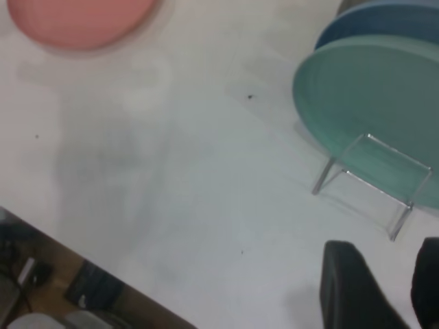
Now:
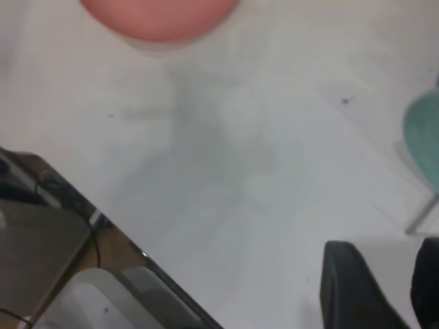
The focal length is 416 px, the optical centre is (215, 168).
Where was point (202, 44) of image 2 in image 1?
[117, 62]
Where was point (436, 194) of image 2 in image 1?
[331, 158]
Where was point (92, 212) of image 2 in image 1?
[20, 272]
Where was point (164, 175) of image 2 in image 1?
[97, 182]
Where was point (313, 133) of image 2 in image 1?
[225, 125]
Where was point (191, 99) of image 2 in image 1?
[114, 111]
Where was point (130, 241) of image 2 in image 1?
[69, 249]
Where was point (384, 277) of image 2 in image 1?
[302, 233]
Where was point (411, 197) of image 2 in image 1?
[312, 164]
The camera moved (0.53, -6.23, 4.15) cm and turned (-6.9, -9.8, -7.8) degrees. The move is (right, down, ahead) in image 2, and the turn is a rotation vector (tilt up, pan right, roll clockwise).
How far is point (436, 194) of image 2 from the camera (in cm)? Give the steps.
Same point in image 1: (331, 158)
Lens distortion: small
With the camera's turn undone = (331, 158) rotated by (6.9, 9.8, 7.8) degrees = (417, 127)
Parallax in y = 127 - 194 = -67 px
Pixels from centre = 127 - 168 = -41 px
Depth = (focal length * move down - pixels from centre * move ahead) / parallax = (416 * (-6.23) - (-41) * 4.15) / (-67) = (-2591.68 - (-170.15)) / (-67) = -2421.53 / (-67) = 36.1 cm
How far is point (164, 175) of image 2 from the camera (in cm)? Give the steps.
Same point in image 1: (97, 182)
Lens distortion: small
With the camera's turn undone = (97, 182) rotated by (6.9, 9.8, 7.8) degrees = (173, 121)
Parallax in y = 121 - 175 = -54 px
Pixels from centre = 121 - 168 = -47 px
Depth = (focal length * move down - pixels from centre * move ahead) / parallax = (416 * (-6.23) - (-47) * 4.15) / (-54) = (-2591.68 - (-195.05)) / (-54) = -2396.63 / (-54) = 44.4 cm
